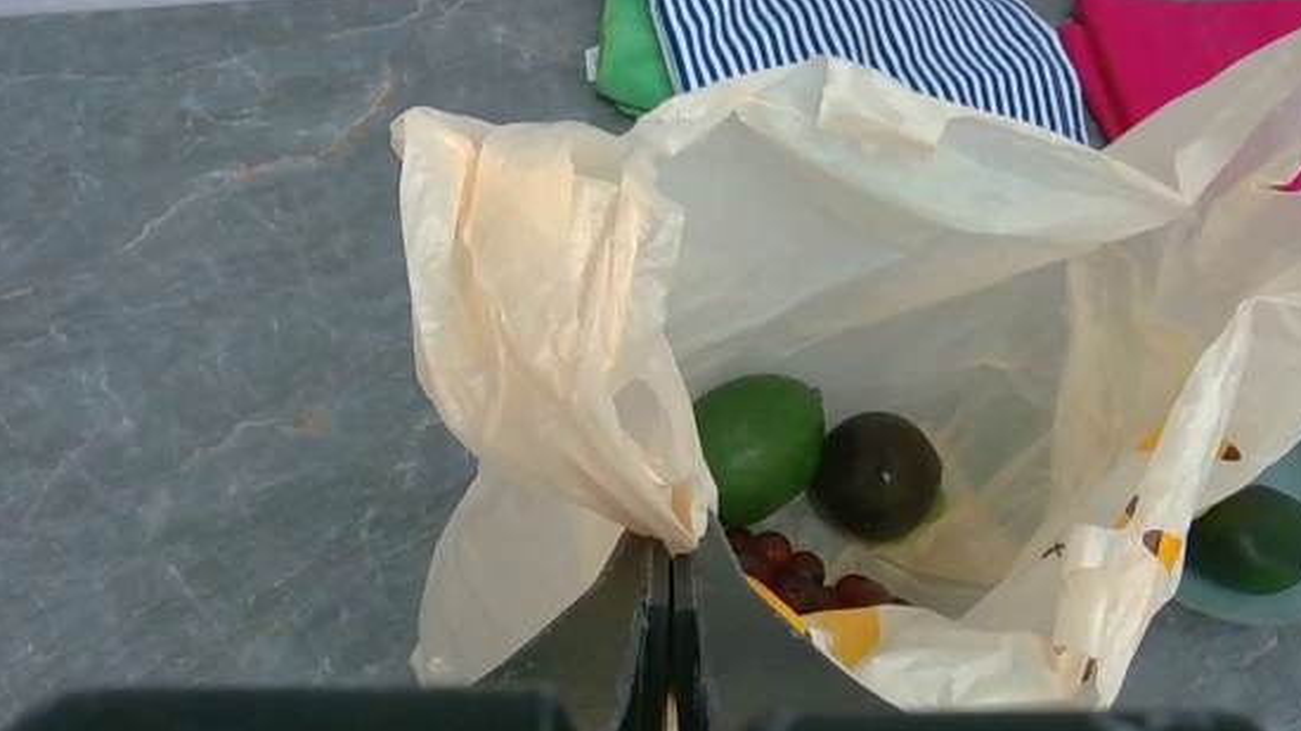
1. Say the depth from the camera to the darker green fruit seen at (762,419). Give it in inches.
16.9 in
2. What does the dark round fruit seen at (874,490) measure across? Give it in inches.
2.3 in
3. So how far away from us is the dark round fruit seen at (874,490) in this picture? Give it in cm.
44.0 cm
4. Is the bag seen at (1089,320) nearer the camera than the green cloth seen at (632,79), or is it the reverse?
the bag
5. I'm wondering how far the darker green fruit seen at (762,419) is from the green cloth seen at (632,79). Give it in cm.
24.3 cm
